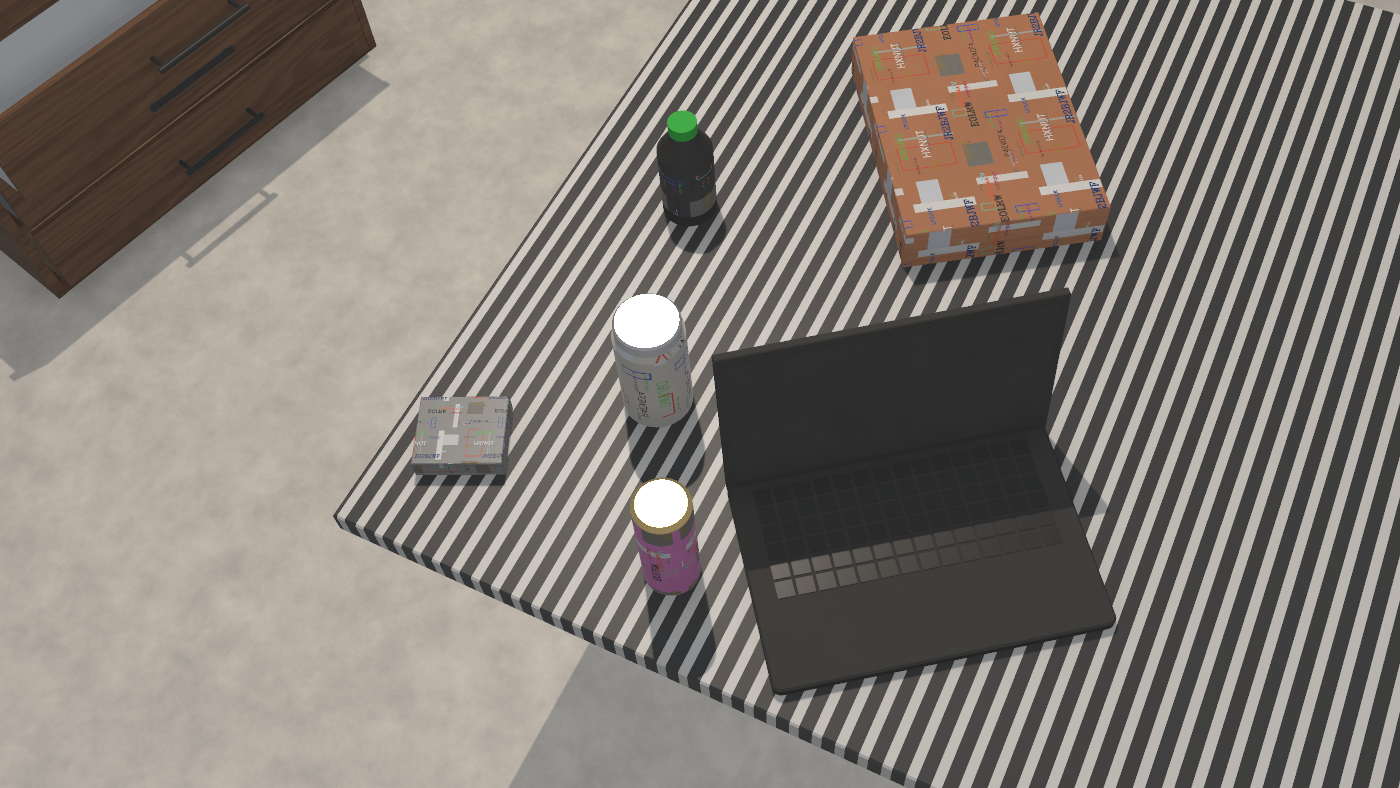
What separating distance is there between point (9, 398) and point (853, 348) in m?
1.546

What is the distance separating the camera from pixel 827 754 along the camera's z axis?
1803 mm

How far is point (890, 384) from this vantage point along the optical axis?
1235 mm

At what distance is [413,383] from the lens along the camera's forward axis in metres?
2.139

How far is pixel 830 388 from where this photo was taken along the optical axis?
122.4 cm

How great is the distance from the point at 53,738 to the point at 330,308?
2.443 ft

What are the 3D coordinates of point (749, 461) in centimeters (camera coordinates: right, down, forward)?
(4.5, 6.2, 128.6)

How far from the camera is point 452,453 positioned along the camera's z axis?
52.67 inches

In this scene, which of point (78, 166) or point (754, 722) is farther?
point (78, 166)

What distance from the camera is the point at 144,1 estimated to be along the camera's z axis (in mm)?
2157

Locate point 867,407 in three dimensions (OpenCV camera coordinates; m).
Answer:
(0.150, 0.012, 1.255)

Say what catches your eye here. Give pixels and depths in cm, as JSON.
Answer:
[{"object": "box", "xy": [462, 436], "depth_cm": 134.7}]

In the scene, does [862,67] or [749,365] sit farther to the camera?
[862,67]

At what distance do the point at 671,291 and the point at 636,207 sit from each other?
0.120 metres

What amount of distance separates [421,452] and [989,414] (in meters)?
0.537

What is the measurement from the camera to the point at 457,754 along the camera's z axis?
72.02 inches

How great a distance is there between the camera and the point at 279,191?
2359mm

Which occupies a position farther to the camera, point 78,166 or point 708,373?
point 78,166
